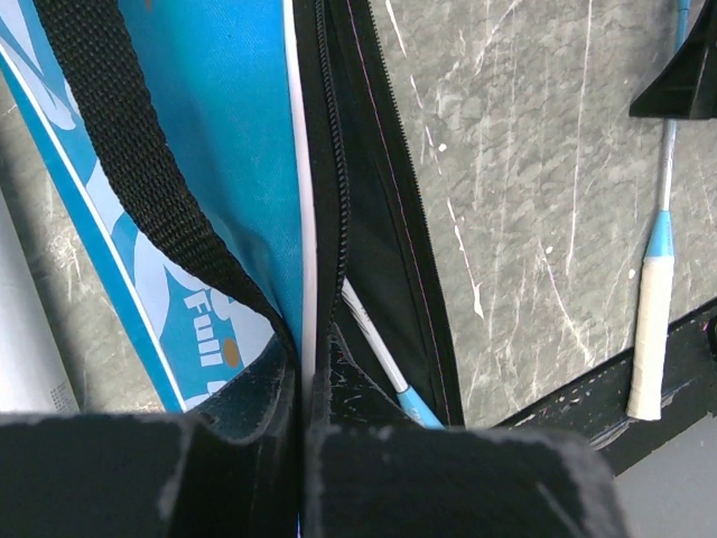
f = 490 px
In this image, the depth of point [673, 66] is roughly 0.415 m.
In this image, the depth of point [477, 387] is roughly 0.440 m.
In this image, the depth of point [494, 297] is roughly 0.435 m.
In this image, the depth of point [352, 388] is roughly 0.092 m.
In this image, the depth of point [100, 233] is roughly 0.309 m.
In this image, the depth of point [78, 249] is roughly 0.311 m.
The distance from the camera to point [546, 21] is 0.419 m.
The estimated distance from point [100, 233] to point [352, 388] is 0.279 m.
